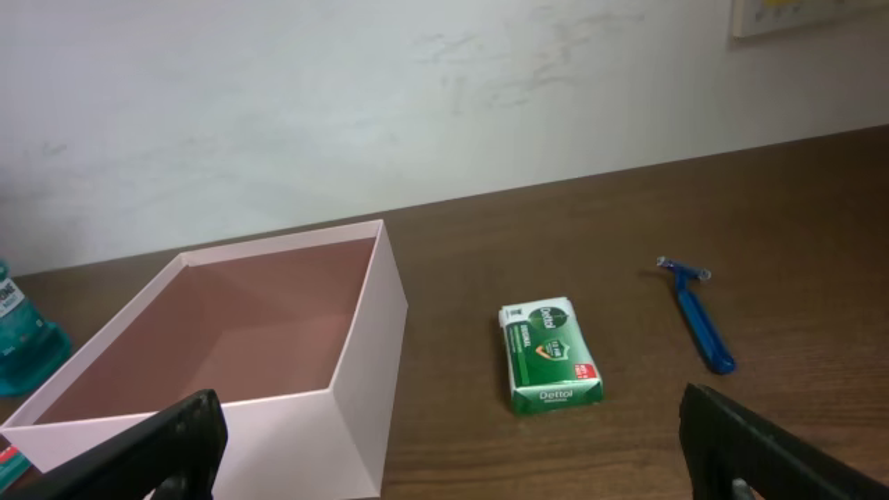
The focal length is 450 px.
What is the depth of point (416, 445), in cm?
29.1
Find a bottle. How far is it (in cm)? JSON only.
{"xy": [35, 345], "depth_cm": 44.4}
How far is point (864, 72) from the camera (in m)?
0.550
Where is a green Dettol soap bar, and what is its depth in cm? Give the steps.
Location: (553, 374)
Edge pixels: (509, 361), (586, 349)
Span in pixels = √((586 − 509)² + (361 − 349)²) = 78 px
Physical span ≈ 5.2 cm
Distance = focal length × physical span ÷ span in pixels = 450 × 5.2 ÷ 78 = 30.0 cm
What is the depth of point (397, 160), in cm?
61.2
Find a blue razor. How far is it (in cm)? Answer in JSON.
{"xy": [717, 359], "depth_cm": 29.4}
